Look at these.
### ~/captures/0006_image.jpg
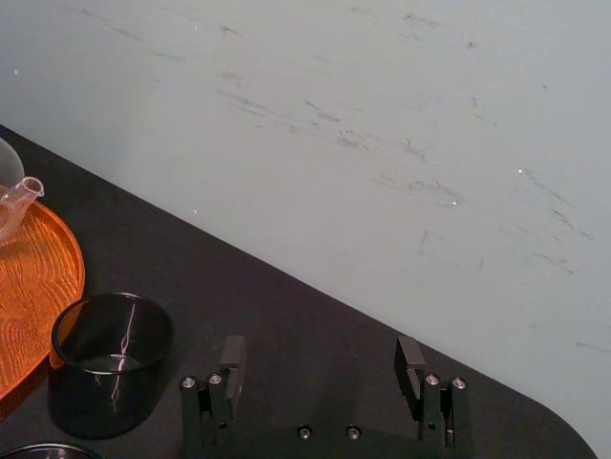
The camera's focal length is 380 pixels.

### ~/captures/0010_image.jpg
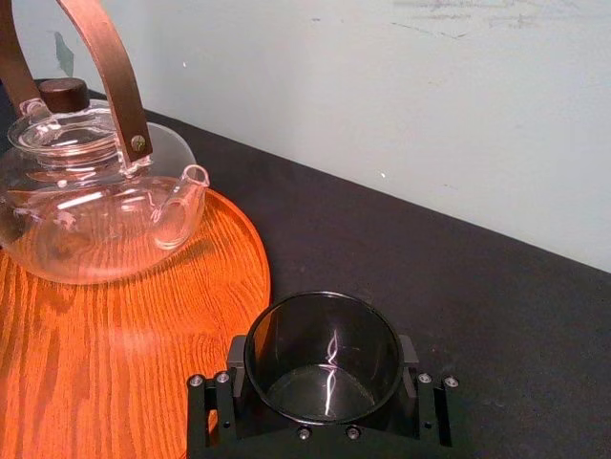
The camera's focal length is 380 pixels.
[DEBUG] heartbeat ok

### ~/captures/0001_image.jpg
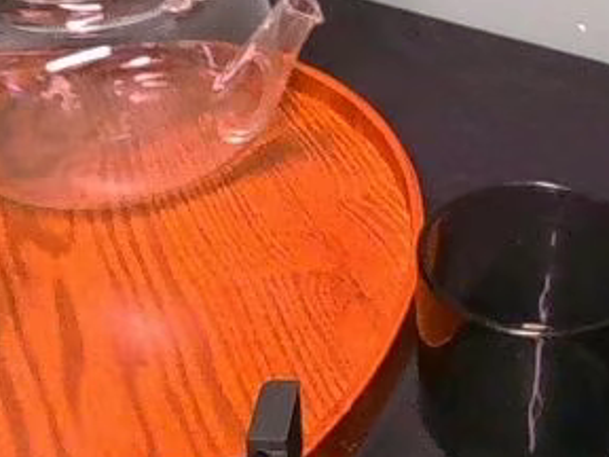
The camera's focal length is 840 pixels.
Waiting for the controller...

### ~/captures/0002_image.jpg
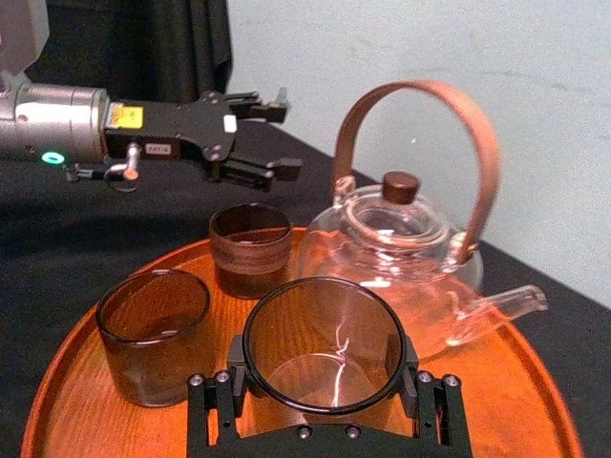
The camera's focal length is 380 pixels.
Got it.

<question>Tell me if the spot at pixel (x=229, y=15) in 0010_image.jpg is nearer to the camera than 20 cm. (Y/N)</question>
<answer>N</answer>
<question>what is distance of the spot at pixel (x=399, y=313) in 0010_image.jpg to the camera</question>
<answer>25.6 cm</answer>
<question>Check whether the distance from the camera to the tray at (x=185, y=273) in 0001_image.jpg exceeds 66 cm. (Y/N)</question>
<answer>N</answer>
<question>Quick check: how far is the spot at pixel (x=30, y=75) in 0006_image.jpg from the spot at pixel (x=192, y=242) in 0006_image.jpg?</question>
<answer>31.3 cm</answer>
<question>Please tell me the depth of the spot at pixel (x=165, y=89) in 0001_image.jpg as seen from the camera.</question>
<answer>32.7 cm</answer>
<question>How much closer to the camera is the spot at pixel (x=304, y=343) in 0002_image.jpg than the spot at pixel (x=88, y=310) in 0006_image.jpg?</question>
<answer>4.7 cm</answer>
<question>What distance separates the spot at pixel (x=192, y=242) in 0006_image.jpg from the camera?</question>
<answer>44.1 cm</answer>
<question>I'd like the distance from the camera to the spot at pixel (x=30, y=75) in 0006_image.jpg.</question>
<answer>48.2 cm</answer>
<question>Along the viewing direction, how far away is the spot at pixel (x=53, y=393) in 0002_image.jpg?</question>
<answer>23.4 cm</answer>
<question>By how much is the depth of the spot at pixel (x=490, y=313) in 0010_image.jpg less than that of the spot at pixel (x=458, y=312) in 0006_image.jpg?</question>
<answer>16.0 cm</answer>
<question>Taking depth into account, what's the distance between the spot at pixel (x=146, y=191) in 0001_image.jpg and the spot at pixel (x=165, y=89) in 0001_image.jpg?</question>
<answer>4.1 cm</answer>
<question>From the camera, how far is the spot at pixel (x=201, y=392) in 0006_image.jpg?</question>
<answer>14.7 cm</answer>
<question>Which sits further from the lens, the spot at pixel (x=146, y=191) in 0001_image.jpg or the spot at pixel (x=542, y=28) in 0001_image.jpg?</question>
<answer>the spot at pixel (x=542, y=28) in 0001_image.jpg</answer>
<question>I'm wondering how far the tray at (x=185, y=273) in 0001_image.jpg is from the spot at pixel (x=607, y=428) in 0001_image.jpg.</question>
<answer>16.4 cm</answer>
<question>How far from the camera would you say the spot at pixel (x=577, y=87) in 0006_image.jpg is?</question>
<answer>31.3 cm</answer>
